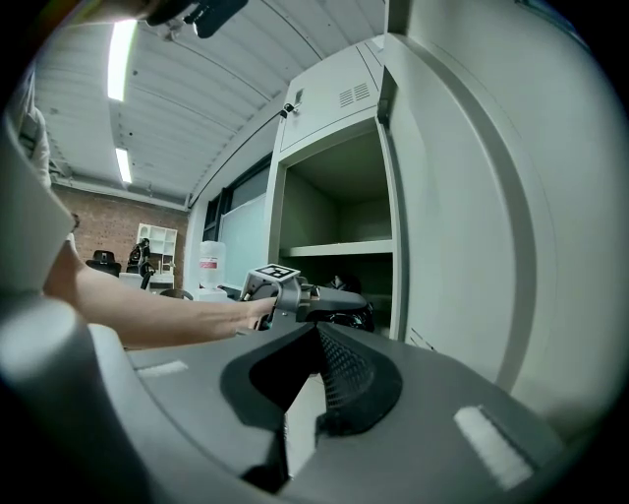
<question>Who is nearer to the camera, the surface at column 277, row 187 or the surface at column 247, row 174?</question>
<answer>surface at column 277, row 187</answer>
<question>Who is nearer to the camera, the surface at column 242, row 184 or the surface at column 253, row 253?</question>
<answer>surface at column 253, row 253</answer>
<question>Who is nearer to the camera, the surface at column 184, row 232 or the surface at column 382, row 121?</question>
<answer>surface at column 382, row 121</answer>
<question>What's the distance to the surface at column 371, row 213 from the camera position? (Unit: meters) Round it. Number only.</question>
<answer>0.6</answer>
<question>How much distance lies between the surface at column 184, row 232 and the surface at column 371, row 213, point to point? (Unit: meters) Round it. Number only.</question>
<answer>4.6</answer>
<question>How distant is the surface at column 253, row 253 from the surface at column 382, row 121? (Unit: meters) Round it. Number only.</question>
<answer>1.8</answer>
